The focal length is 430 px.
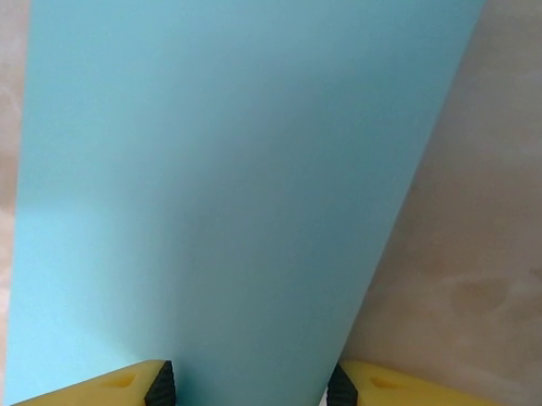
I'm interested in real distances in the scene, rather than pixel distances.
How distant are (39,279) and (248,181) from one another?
7.0 cm

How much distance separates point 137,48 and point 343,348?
78mm

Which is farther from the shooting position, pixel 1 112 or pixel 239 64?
pixel 1 112

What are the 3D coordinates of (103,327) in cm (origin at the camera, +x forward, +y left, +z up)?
(11.1, 4.5, -3.3)

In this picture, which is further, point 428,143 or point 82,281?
point 82,281

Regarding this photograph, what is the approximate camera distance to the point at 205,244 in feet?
0.316

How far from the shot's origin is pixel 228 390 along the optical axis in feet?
0.336

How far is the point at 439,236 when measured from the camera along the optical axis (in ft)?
0.264

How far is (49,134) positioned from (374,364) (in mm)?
93

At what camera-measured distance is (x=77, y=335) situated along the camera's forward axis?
115mm

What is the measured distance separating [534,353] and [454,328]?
1.4 cm

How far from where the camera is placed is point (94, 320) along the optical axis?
111 millimetres

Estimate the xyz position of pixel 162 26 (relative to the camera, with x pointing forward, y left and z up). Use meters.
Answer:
(0.089, 0.023, 0.037)

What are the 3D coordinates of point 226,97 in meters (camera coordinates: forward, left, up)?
(0.088, 0.009, 0.021)

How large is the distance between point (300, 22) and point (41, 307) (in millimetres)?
102

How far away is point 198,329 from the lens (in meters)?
0.101

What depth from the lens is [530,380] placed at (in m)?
0.080

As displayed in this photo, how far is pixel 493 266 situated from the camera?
0.078 metres

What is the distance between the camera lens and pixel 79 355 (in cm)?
11.6

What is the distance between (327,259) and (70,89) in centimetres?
7.1

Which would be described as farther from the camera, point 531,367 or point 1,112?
point 1,112
